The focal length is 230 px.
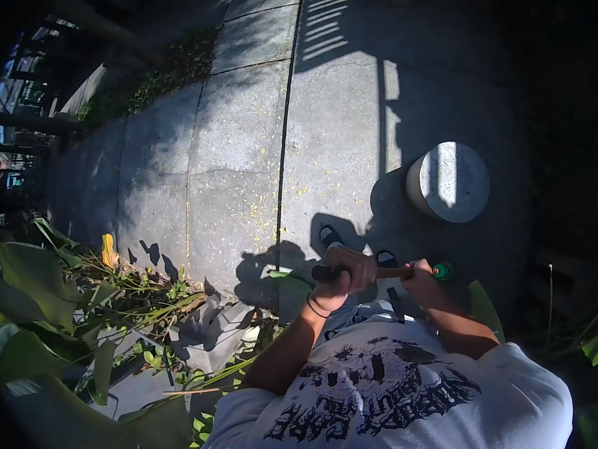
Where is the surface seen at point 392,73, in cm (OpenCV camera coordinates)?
(62.4, -106.2, 124.8)

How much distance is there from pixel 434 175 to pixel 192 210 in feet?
6.312

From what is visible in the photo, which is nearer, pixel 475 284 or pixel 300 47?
pixel 475 284

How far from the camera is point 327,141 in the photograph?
1.417m

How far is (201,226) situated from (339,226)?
48.93 inches

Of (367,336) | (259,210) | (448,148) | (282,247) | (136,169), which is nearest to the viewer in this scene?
(367,336)

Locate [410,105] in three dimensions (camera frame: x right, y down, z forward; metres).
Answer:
(0.728, -0.806, 1.255)

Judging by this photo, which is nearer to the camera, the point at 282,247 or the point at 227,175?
the point at 282,247

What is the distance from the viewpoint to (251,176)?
175.2 cm

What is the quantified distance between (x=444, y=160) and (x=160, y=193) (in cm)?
242.3

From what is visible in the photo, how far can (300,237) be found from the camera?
1.499 meters

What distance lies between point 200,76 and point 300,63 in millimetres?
1097

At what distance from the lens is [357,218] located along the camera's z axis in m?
1.404

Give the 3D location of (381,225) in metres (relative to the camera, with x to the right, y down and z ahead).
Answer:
(0.508, 0.005, 1.357)

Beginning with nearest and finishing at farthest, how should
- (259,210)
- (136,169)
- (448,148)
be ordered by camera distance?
(448,148) → (259,210) → (136,169)

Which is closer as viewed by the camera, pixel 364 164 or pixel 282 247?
pixel 364 164

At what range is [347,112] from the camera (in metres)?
1.368

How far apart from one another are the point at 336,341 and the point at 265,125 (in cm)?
166.6

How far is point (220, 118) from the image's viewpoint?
1801 mm

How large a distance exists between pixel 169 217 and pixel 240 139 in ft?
3.440

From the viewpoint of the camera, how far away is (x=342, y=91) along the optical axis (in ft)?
4.464

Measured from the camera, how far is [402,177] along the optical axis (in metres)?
1.315

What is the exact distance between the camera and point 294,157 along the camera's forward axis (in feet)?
4.867
